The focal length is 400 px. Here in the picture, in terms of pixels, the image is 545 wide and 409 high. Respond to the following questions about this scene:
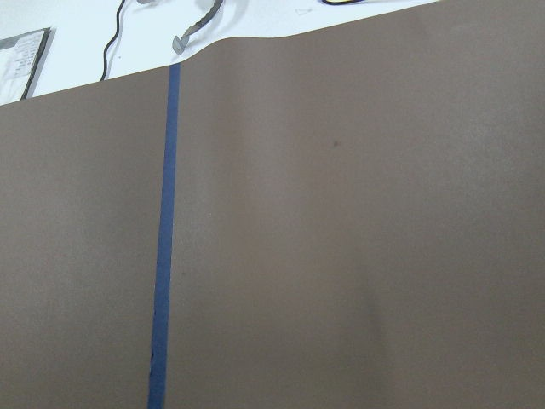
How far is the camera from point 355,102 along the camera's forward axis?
28.3 cm

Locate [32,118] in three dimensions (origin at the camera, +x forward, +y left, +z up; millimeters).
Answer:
(352, 214, 78)

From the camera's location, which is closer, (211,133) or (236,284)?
(236,284)

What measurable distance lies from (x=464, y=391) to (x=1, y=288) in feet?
0.967

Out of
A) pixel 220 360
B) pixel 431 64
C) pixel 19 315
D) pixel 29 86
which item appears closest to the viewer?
pixel 220 360

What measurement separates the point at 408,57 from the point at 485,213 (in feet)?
0.438

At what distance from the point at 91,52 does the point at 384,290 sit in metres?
0.532

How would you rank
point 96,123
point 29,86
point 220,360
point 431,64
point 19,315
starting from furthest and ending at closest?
1. point 29,86
2. point 96,123
3. point 431,64
4. point 19,315
5. point 220,360

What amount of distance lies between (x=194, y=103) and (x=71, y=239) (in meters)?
0.138

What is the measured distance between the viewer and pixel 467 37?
0.290 meters

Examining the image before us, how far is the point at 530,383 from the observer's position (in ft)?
0.604

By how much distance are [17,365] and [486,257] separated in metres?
0.285

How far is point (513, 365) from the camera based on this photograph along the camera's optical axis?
0.620 feet

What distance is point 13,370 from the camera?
0.798 ft

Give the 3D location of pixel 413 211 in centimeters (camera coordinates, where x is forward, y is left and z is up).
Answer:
(23.6, -8.4, -0.3)

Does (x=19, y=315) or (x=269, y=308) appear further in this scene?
(x=19, y=315)

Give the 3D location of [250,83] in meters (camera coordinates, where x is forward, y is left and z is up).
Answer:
(0.314, 0.018, 0.098)

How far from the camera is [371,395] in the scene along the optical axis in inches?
7.72

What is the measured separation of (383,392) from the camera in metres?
0.196

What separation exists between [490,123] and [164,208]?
0.730 ft

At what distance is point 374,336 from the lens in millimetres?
209

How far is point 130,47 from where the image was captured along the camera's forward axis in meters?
0.542

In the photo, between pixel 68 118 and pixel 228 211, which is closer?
pixel 228 211
